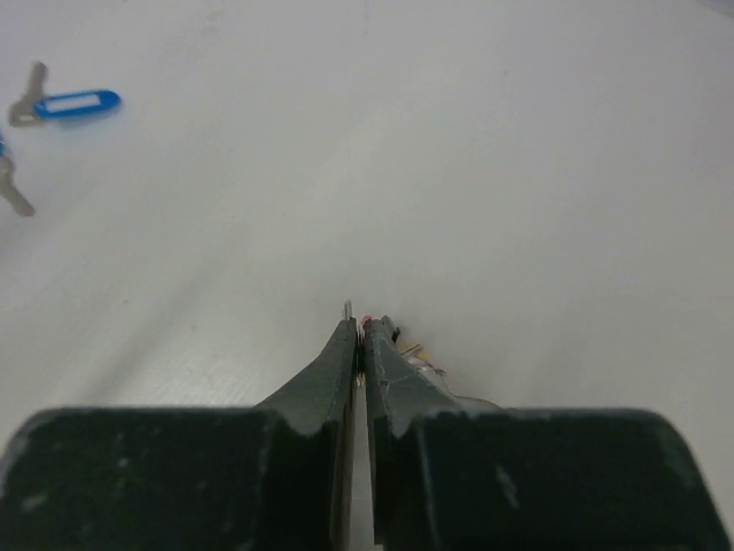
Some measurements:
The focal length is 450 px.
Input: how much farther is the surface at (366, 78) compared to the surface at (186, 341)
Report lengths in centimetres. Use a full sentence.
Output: Measured from the camera, the surface at (366, 78) sits behind the surface at (186, 341) by 6.4 cm.
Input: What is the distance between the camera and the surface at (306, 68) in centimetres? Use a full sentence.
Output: The distance between the camera and the surface at (306, 68) comes out to 30.8 cm.
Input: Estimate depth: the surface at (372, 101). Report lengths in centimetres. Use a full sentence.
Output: From the viewpoint of this photo, the surface at (372, 101) is 30.0 cm away.
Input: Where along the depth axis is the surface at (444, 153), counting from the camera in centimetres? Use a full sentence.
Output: The surface at (444, 153) sits 28.9 cm from the camera.
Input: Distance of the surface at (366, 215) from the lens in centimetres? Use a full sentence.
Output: The z-distance from the camera to the surface at (366, 215) is 27.2 cm.
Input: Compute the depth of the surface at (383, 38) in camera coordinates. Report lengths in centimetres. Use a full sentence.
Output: The surface at (383, 38) appears at a camera distance of 32.0 cm.
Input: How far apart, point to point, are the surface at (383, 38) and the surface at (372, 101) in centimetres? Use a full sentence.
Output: Measured in 3D, the distance from the surface at (383, 38) to the surface at (372, 101) is 5.7 cm.
